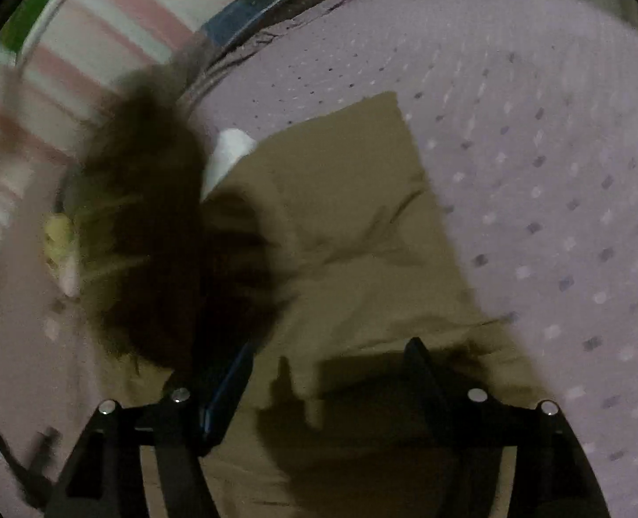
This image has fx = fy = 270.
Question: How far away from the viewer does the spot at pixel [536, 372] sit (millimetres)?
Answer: 122mm.

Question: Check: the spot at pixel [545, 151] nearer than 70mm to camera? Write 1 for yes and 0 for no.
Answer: 0

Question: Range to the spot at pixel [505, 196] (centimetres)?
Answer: 17.6cm.

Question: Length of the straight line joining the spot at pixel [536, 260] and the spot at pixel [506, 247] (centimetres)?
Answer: 2.6cm.

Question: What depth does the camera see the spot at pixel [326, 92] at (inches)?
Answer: 14.1in.

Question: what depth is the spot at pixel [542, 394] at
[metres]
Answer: 0.112m.

